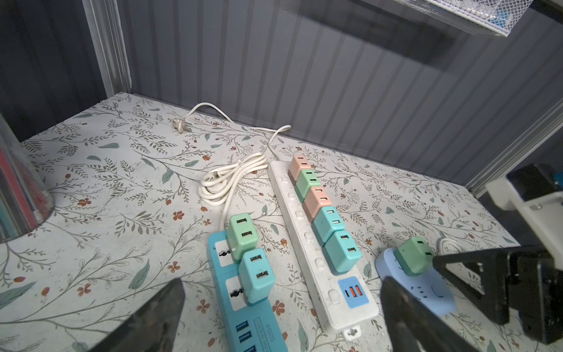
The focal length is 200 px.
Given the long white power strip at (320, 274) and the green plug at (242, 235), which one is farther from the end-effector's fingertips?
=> The long white power strip.
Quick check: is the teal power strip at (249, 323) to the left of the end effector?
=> Yes.
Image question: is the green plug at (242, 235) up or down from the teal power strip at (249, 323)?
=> Up.
